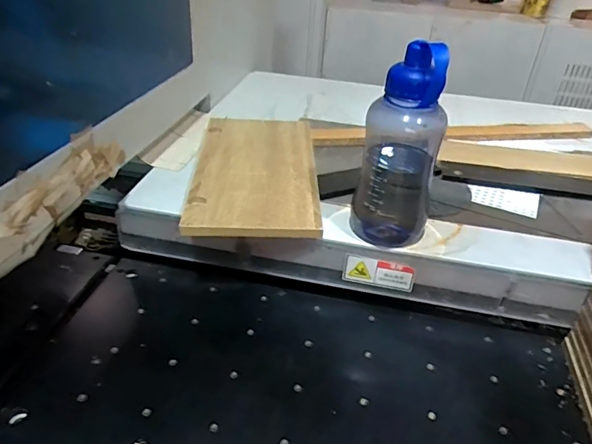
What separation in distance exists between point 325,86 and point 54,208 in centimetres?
70.9

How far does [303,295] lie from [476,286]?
0.258 m

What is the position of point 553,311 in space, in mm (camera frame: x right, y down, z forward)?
(357, 125, 662)

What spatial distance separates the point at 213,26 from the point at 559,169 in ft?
2.503

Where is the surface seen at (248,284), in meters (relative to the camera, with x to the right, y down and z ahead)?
(-0.076, 0.101, 0.764)

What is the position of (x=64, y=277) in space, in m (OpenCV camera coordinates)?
(-0.395, 0.094, 0.811)

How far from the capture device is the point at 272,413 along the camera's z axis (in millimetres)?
570

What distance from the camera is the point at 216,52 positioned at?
109.3 centimetres

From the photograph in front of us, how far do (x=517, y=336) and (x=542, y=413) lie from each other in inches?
5.02

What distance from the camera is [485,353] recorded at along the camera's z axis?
65.9 centimetres

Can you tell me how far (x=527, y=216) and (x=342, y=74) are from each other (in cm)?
178.2

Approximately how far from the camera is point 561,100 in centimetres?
227.7

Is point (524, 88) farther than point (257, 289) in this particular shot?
Yes

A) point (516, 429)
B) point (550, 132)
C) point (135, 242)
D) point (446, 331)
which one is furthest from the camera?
point (550, 132)

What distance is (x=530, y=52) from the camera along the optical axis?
2236 mm

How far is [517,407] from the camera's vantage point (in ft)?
1.941

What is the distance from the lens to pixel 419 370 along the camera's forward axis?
2.077 ft

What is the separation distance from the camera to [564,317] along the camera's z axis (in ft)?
2.158

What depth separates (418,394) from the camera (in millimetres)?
602

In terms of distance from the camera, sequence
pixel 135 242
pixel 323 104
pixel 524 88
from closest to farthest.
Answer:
pixel 135 242 < pixel 323 104 < pixel 524 88

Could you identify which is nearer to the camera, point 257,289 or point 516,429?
point 516,429

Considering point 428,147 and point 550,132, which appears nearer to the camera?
point 428,147

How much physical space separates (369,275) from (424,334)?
0.117 metres
